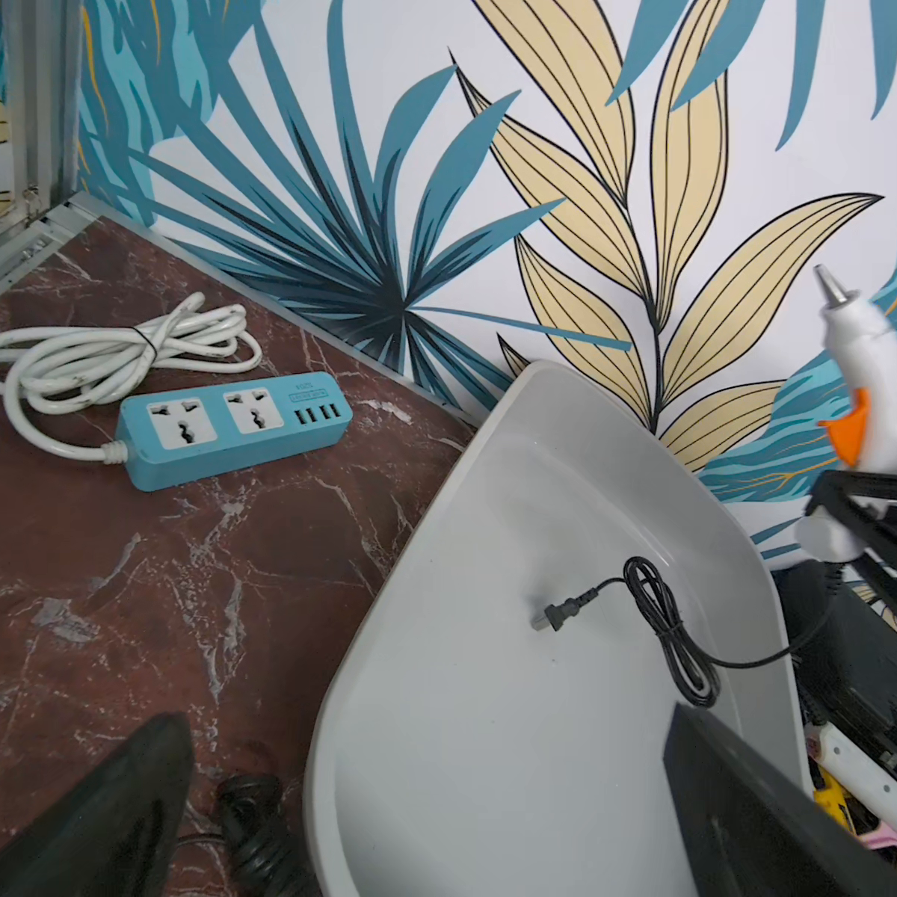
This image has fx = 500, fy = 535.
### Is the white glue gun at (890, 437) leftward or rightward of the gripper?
right

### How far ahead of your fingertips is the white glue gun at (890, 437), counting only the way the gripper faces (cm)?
roughly 18.1 cm

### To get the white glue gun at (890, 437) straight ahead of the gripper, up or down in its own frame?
down

